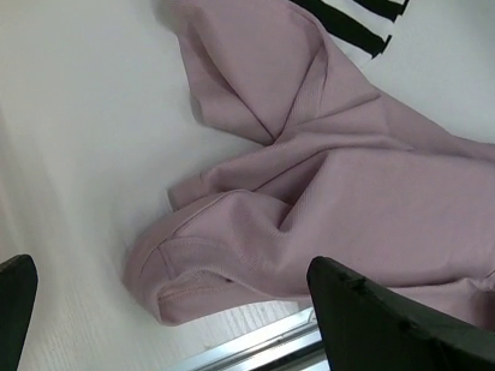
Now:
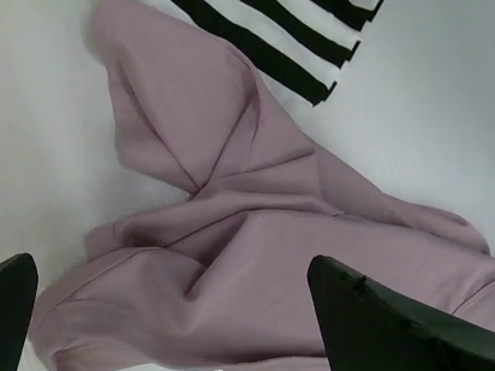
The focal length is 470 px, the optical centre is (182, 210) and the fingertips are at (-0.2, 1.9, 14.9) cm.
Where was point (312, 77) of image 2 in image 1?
[369, 31]
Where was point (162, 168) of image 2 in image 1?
[239, 121]
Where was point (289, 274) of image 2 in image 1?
[368, 208]
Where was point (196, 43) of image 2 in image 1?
[261, 5]
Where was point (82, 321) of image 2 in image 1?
[187, 254]
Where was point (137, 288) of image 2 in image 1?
[230, 226]
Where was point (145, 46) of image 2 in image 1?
[216, 9]
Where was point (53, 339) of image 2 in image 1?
[159, 274]
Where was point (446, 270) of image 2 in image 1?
out of view
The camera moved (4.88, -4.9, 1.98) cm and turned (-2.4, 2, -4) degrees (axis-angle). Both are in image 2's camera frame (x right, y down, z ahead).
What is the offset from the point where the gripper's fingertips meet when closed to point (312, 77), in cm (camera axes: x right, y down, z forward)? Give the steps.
In image 1: (369, 31)
Lens distortion: small
With the camera's turn undone = (369, 31) rotated by (2.4, -2, 4) degrees = (366, 24)
Shift in x = 366 - 312 = 54 px
Pixels from centre = 366 - 182 = 184 px
Depth = (focal length * move right - pixels from centre * move ahead) / shift = (470 * 4.88 - 184 * 1.98) / 54 = (2293.6 - 364.32) / 54 = 1929.28 / 54 = 35.7 cm
Right of the camera ≈ 10.0 cm
Down from the camera ≈ -10.2 cm
From the fingertips = (right, down, depth) - fingertips = (10.0, -10.2, 35.7) - (-0.2, 1.9, 14.9) = (10.2, -12.1, 20.8) cm
Is that point where the fingertips would close? no
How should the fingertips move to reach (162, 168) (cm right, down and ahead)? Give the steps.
In image 1: (239, 121)
Lens distortion: small
With the camera's turn undone = (239, 121) rotated by (2.4, -2, 4) degrees = (230, 104)
Shift in x = 230 - 162 = 68 px
Pixels from centre = 230 - 182 = 48 px
Depth = (focal length * move right - pixels from centre * move ahead) / shift = (470 * 4.88 - 48 * 1.98) / 68 = (2293.6 - 95.04) / 68 = 2198.56 / 68 = 32.3 cm
Right of the camera = (x - centre x) * depth / focal length = (162 - 182) * 32.3 / 470 = -1.4 cm
Down from the camera = (y - centre y) * depth / focal length = (168 - 210) * 32.3 / 470 = -2.9 cm
From the fingertips = (right, down, depth) - fingertips = (-1.4, -2.9, 32.3) - (-0.2, 1.9, 14.9) = (-1.2, -4.8, 17.4) cm
Is that point where the fingertips would close? no
